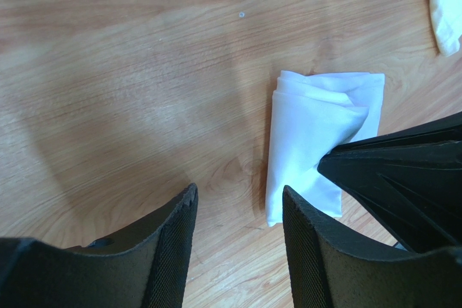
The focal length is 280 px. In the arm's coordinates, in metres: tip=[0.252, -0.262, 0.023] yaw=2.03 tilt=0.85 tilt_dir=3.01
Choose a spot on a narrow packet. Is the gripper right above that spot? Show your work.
Narrow packet: pixel (310, 128)
Spot straight below the gripper: (224, 183)
Error right in the picture ≈ 0.044 m
Error up in the picture ≈ 0.032 m
Picture right, in the arm's axes = (cos(yaw), sin(yaw)) = (cos(2.03), sin(2.03)) = (-0.443, 0.896)
Picture up, in the arm's axes = (-sin(yaw), cos(yaw)) = (-0.896, -0.443)
Move = error right × picture right + error up × picture up = 0.044 × (-0.443, 0.896) + 0.032 × (-0.896, -0.443) = (-0.048, 0.025) m
Goal = tip + move = (0.252, -0.262) + (-0.048, 0.025) = (0.204, -0.237) m
Length of the move = √((-0.048)² + 0.025²) = 0.054 m
Lined up (within 0.02 m)? 0.054 ≥ 0.02, so no
